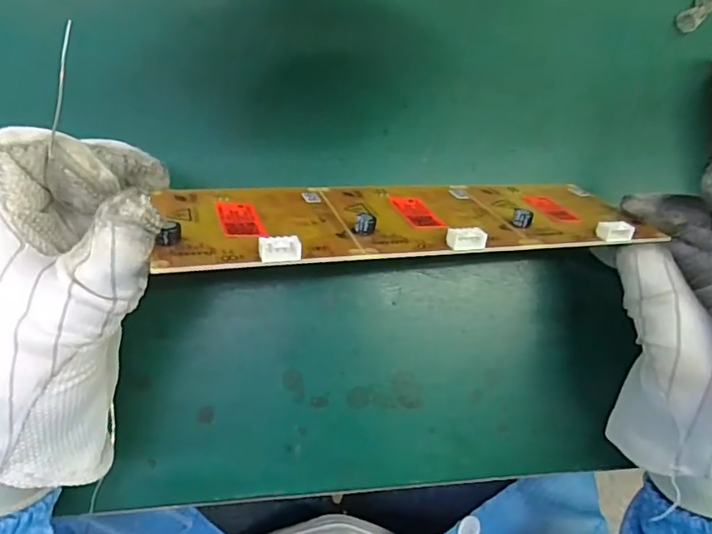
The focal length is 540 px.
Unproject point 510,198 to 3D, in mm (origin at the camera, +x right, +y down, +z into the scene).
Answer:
(74, -33, 257)

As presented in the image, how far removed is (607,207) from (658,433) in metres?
0.11

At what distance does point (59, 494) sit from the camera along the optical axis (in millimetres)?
232

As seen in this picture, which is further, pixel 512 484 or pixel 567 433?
pixel 512 484

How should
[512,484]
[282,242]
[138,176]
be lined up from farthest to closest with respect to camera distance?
[512,484] > [138,176] > [282,242]

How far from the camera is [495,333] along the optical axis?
281 mm

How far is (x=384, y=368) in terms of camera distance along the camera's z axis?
0.28 metres

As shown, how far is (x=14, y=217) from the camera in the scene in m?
0.18

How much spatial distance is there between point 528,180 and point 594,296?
7.1 cm

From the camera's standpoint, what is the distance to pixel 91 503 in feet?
0.80

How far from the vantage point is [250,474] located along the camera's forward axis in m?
0.26

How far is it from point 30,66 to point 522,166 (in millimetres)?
254

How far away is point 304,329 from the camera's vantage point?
0.27 m

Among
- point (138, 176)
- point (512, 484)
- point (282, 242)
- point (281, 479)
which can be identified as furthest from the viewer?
point (512, 484)

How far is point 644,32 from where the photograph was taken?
0.991ft

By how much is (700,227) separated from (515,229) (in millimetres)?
87

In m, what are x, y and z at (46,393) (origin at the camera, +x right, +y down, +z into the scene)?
(-0.103, 0.042, 0.180)

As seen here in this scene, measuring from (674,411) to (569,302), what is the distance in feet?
0.25

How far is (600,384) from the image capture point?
0.28m

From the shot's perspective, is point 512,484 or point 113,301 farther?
point 512,484

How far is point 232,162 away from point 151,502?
168mm

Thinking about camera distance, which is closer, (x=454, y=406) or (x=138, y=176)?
(x=138, y=176)

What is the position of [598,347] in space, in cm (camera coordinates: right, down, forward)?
(12.9, 4.3, 28.5)
